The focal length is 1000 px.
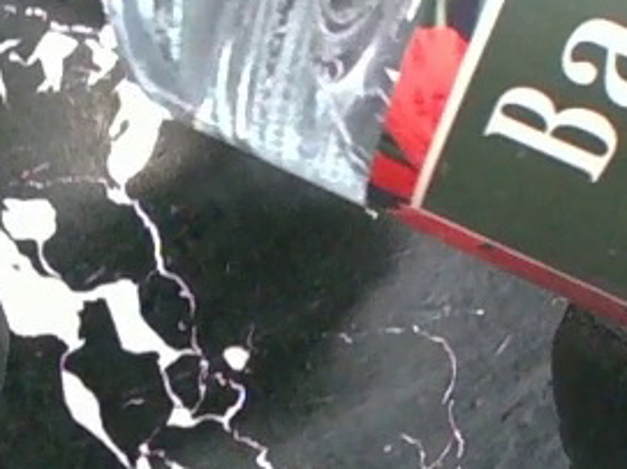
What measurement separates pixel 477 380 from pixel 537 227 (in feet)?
0.345

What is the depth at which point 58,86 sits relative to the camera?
15.0cm

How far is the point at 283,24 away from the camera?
3.68 inches

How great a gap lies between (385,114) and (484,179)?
1.1 cm

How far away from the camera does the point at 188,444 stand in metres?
0.176

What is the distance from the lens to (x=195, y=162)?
16.1 centimetres

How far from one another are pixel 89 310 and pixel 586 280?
90 mm

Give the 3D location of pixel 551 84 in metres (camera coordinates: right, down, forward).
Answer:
(0.019, -0.012, 0.082)

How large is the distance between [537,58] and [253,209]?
9.1 cm

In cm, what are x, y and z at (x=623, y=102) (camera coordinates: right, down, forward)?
(2.5, -1.1, 8.1)

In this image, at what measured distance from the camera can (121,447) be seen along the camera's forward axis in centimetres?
17.1

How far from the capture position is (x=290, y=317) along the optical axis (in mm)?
176

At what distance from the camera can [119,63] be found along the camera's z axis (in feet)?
0.500

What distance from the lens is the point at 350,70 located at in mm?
92

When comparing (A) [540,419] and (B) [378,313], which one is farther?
(A) [540,419]

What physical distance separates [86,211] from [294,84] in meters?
0.070

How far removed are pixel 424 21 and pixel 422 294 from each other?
10.4 cm

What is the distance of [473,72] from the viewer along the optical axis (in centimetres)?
8.5

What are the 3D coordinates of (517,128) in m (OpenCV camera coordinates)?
(0.017, -0.009, 0.086)
